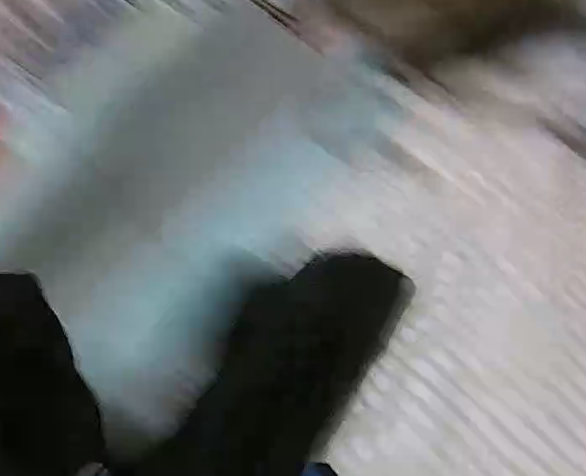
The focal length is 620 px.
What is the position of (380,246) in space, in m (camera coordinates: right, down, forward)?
(0.041, 0.004, 0.294)

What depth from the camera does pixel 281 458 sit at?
9.13 inches

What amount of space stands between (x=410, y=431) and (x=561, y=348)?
0.059m

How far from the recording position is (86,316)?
435 millimetres

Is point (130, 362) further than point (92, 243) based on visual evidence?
No

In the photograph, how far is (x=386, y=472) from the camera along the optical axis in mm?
198

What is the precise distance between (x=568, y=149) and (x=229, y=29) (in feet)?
1.233

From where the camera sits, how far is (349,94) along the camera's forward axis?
0.424 metres

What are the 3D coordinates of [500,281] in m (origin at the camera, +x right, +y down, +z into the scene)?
(0.080, 0.015, 0.229)

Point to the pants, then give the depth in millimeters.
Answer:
(207, 462), 236 millimeters

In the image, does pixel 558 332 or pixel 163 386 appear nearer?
pixel 558 332

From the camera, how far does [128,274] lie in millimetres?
443

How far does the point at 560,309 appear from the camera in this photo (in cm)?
20.1

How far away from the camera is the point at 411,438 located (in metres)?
0.202

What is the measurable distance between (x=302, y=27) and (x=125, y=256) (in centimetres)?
25.9

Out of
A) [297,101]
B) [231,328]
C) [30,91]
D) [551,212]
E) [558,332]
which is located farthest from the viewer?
[30,91]

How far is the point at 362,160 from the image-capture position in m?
0.356

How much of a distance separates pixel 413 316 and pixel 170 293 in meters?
0.188
